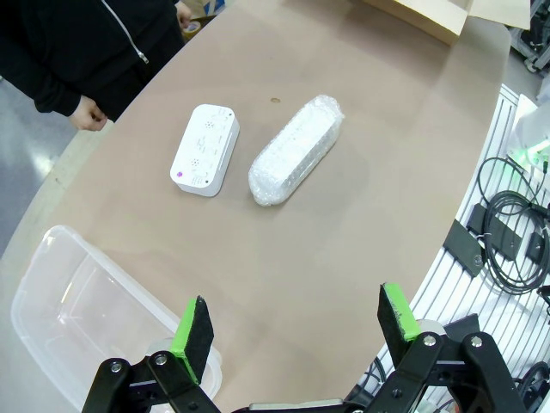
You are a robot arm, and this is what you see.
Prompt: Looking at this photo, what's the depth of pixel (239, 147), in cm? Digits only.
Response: 49.4

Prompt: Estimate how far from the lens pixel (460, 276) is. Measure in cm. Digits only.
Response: 55.7

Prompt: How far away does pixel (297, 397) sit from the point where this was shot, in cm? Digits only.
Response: 39.8

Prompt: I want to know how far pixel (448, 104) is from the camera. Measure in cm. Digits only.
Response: 49.0

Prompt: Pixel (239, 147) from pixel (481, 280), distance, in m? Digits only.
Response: 0.561

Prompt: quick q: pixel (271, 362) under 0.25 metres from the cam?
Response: No.

